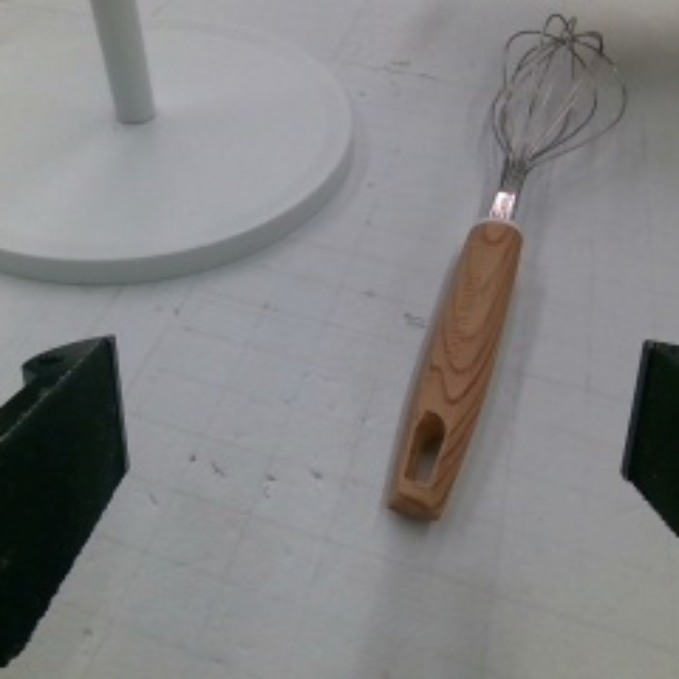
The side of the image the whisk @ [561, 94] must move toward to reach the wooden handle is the left.
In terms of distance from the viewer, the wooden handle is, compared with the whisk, closer.
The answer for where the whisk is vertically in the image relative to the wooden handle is up.
